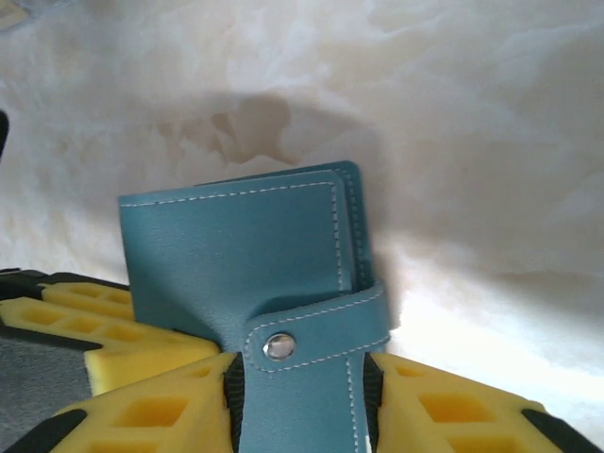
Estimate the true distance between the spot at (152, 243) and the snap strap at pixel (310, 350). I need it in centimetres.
5.8
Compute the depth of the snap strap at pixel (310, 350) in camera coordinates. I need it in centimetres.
11.2
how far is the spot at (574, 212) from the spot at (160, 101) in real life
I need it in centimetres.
16.8
